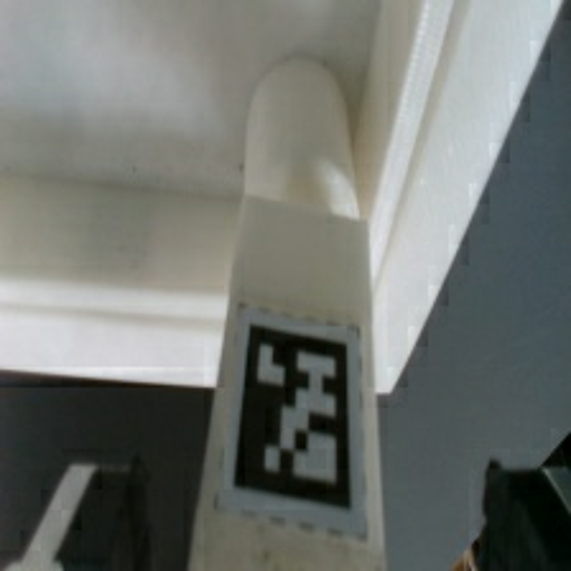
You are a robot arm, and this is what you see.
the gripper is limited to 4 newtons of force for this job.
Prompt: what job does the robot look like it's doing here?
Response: probably assembling furniture

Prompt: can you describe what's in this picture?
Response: a close-up of a white post with a black and white square marker stuck on it, its rounded end up against the corner of a white framed panel, with dark gripper parts at the lower edges.

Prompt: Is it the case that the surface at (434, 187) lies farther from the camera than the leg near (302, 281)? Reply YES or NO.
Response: YES

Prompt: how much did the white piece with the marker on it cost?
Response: can't tell from the photo

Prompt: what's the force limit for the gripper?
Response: 4 newtons

